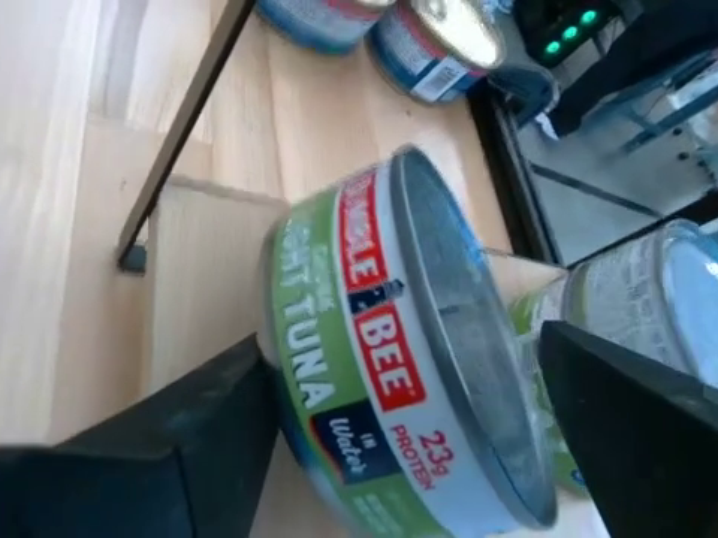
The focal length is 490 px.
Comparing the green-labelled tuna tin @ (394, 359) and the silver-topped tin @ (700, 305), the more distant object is the silver-topped tin.
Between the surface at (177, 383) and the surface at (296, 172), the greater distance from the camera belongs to the surface at (296, 172).
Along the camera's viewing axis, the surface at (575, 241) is 2126 mm out.
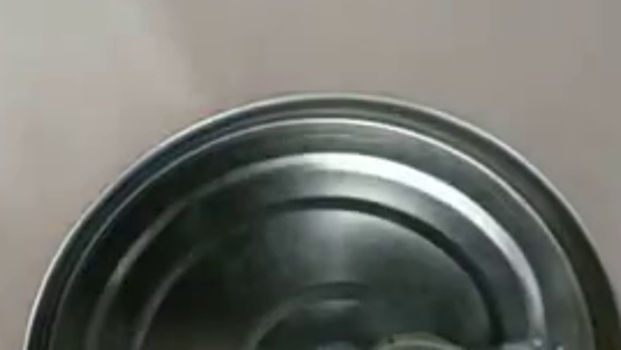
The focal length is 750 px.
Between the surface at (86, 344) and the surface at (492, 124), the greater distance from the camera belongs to the surface at (492, 124).
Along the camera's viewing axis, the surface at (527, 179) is 157 mm out.
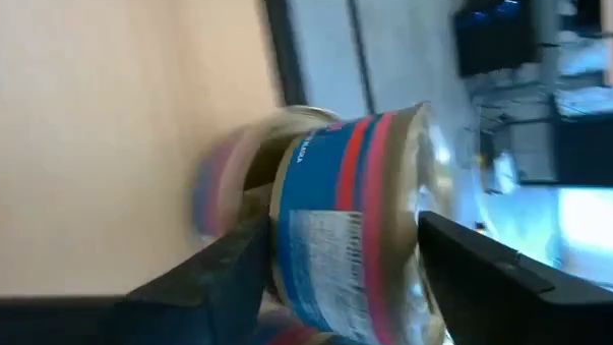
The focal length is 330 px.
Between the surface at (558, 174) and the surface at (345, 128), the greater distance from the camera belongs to the surface at (558, 174).
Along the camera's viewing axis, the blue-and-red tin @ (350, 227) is 88 mm out.
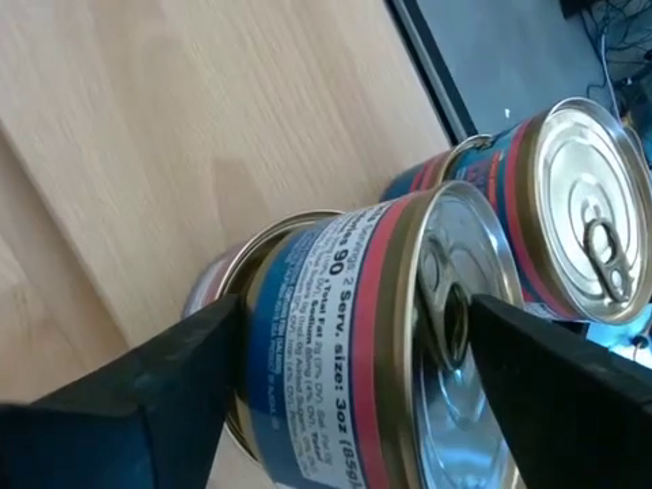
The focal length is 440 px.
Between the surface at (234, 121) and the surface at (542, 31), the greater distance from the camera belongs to the surface at (542, 31).
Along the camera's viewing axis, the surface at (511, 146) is 163 mm out.
